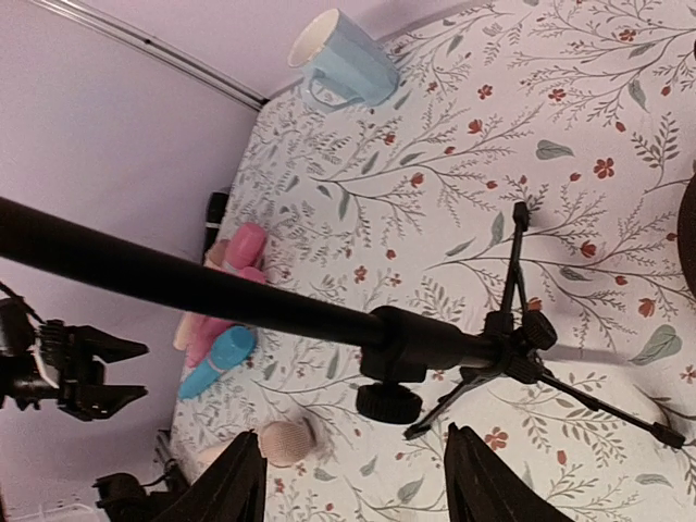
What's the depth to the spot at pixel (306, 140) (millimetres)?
~515 millimetres

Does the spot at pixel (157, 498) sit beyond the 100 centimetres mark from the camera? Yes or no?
No

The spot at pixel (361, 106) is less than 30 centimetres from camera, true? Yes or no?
No

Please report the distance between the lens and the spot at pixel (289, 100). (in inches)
~23.8 inches

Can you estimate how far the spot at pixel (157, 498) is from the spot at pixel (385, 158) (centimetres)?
~58.3 centimetres

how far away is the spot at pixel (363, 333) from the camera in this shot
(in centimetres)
~10.5 centimetres

